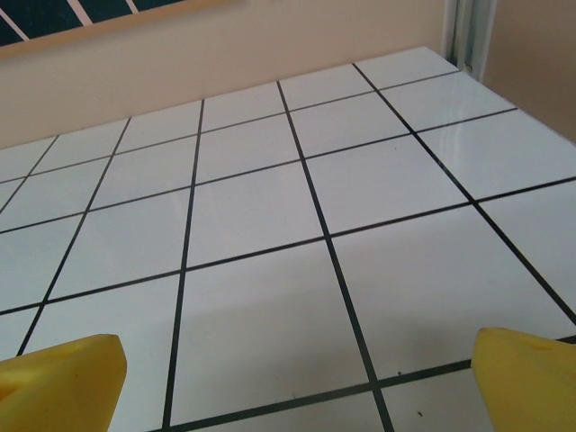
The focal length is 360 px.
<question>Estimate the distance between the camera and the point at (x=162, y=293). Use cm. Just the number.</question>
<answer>22.8</answer>
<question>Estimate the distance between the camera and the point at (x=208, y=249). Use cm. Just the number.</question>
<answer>25.1</answer>
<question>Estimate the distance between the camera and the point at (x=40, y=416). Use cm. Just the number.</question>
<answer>6.5</answer>
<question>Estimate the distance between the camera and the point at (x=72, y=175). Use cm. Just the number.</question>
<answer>37.6</answer>
